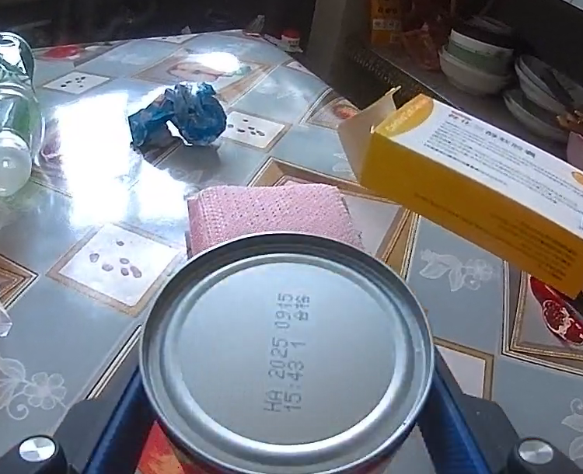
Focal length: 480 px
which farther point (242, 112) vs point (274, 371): Point (242, 112).
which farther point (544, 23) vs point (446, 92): Point (544, 23).
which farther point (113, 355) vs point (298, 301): Point (113, 355).
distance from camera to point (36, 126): 32 centimetres.
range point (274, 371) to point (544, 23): 138 centimetres.
